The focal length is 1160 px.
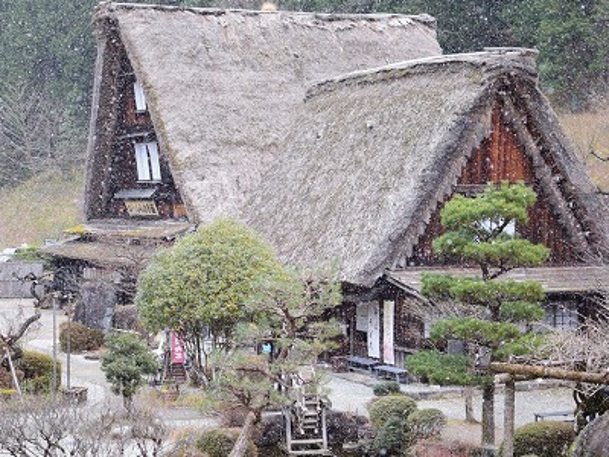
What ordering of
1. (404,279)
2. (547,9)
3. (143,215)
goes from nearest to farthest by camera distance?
(404,279), (143,215), (547,9)

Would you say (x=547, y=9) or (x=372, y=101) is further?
(x=547, y=9)

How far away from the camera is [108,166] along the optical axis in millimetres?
33413

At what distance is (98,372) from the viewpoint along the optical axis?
24.0 metres

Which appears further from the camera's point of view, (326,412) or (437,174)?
(437,174)

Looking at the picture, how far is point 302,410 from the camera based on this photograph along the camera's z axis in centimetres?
1714

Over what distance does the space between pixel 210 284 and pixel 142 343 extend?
1.51 metres

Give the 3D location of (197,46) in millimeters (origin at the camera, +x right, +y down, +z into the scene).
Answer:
(-2878, -4878, 31143)

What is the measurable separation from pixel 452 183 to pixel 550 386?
4.25 meters

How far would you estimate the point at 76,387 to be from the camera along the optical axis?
2033 centimetres

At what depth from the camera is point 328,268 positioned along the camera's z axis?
1684cm

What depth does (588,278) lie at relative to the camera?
75.3ft

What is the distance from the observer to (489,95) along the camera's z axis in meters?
22.6

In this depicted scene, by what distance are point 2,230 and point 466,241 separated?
43.9 metres

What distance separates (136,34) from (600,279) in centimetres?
1425

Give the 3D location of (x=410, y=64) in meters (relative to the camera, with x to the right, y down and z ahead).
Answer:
(2.30, -3.55, 25.37)

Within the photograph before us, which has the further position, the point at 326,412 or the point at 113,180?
the point at 113,180

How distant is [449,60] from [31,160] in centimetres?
3810

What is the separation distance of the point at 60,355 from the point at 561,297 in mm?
10993

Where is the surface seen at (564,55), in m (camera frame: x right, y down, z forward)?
(8.48, -5.65, 38.32)

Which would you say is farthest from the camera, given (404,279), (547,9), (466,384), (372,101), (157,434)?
(547,9)

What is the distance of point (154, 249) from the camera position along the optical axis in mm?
28557

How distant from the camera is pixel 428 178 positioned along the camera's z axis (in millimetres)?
22083
